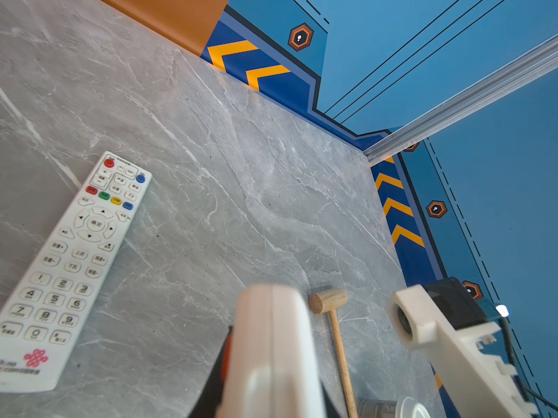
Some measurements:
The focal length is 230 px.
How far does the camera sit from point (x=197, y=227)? 0.281m.
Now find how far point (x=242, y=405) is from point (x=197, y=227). 0.241m.
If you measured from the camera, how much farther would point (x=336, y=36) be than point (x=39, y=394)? 0.277m.
